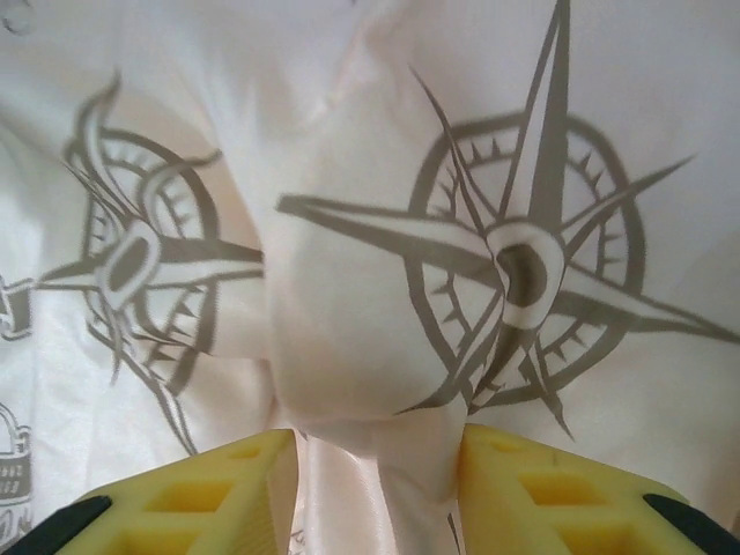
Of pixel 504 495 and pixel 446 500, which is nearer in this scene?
pixel 504 495

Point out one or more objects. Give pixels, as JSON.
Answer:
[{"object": "t-shirt", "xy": [347, 312]}]

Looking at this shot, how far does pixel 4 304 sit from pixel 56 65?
8.8 centimetres

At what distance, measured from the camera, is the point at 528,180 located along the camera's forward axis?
10.9 centimetres

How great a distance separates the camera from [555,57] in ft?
0.347

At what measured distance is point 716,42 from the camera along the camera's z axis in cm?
9.7

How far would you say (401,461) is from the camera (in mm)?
94

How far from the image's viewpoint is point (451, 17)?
0.110 metres

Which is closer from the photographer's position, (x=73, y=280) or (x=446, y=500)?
(x=446, y=500)

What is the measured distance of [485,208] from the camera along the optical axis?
0.360 ft

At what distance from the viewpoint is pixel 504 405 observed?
11.6 centimetres

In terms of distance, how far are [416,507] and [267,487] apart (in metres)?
0.039

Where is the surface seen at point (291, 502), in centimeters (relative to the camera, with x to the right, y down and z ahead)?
(-1.6, 4.6, 9.1)

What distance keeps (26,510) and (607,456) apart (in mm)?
208

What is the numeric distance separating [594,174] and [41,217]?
0.575 ft

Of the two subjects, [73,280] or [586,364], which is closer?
[586,364]

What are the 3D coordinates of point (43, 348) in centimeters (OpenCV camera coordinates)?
(-11.8, 2.5, 16.0)

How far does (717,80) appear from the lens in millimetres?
98
